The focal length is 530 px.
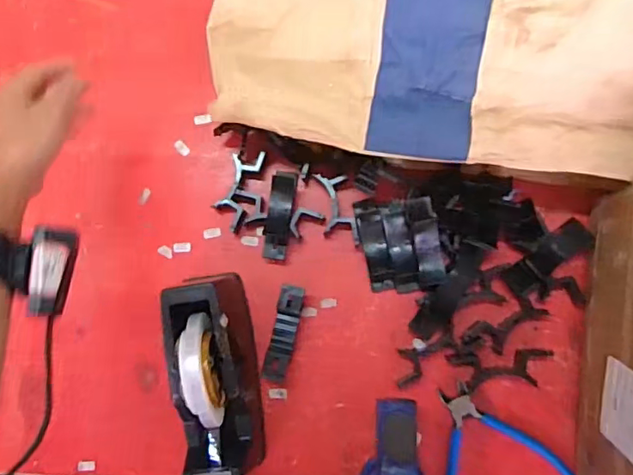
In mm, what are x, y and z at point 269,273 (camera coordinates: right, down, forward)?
(-54, 41, 604)

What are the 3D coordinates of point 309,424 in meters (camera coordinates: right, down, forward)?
(-0.008, 0.207, 0.590)

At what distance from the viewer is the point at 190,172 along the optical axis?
24.75 inches

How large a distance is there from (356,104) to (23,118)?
29.4 centimetres

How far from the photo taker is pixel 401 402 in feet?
1.691

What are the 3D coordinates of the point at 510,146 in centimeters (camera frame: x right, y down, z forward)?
(17.6, -8.3, 50.1)

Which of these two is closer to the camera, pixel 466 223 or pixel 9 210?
pixel 9 210

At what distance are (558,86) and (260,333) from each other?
0.383m

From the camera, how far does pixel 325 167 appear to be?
594mm

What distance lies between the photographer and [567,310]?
57.3 centimetres

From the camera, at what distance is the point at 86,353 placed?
62.2cm

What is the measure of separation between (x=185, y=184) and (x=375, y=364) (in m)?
0.302

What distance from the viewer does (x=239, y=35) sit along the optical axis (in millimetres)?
543

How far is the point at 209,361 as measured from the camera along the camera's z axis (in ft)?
1.607

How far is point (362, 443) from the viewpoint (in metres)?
0.581

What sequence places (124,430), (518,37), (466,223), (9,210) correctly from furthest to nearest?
1. (124,430)
2. (466,223)
3. (518,37)
4. (9,210)

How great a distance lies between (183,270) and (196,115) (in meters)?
0.185

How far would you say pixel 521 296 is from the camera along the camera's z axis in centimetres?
56.6

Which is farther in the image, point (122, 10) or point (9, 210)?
point (122, 10)

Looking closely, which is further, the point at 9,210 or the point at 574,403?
the point at 574,403

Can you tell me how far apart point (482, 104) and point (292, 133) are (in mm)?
178

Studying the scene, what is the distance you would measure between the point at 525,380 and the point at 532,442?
0.064 metres

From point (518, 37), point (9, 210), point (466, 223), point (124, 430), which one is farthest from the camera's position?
point (124, 430)
